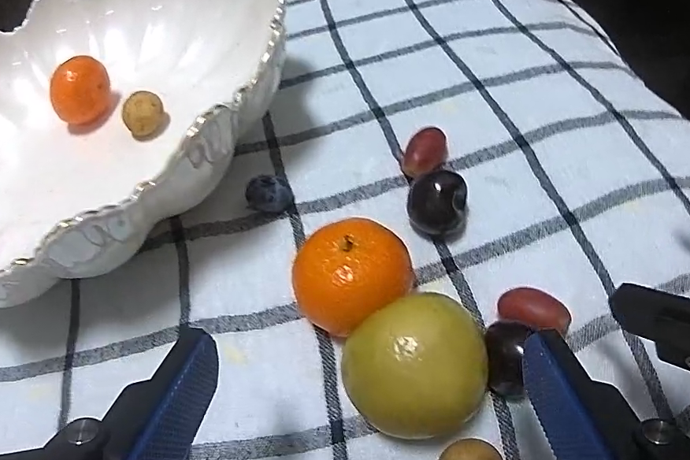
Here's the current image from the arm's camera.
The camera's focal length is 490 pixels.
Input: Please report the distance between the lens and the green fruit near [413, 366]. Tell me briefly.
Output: Along the camera's viewing axis, the green fruit near [413, 366] is 0.133m out.
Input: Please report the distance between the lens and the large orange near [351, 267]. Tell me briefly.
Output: Along the camera's viewing axis, the large orange near [351, 267] is 0.167m out.
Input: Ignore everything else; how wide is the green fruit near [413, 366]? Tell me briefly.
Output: For the green fruit near [413, 366], the width is 0.044m.
